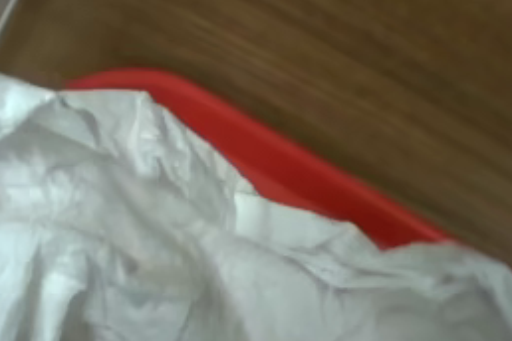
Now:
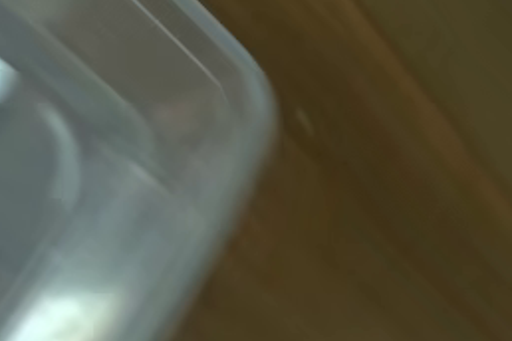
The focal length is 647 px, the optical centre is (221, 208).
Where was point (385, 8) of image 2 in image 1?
out of view
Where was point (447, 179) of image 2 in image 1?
out of view
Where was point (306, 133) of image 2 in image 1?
out of view
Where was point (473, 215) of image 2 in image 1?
out of view
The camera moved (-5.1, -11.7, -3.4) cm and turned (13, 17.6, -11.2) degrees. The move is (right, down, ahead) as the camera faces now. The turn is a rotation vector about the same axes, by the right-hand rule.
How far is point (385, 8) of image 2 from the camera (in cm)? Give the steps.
Same point in image 1: out of view, so can't triangulate
Estimated depth ≈ 37.4 cm
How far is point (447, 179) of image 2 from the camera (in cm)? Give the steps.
Same point in image 1: out of view, so can't triangulate
Estimated depth ≈ 40.4 cm
